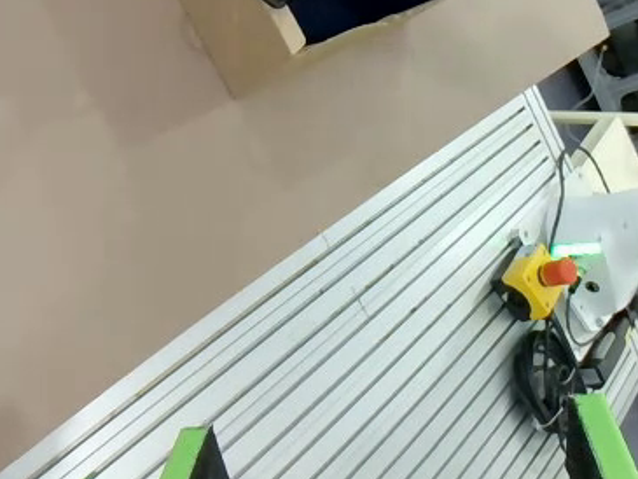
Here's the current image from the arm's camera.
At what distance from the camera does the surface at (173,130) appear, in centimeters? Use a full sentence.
By my estimate, the surface at (173,130) is 45.6 cm from the camera.

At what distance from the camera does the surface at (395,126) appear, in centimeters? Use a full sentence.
By my estimate, the surface at (395,126) is 59.1 cm from the camera.

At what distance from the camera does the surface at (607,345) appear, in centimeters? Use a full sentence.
By my estimate, the surface at (607,345) is 94.6 cm from the camera.

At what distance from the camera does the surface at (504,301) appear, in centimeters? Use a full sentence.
By my estimate, the surface at (504,301) is 84.8 cm from the camera.

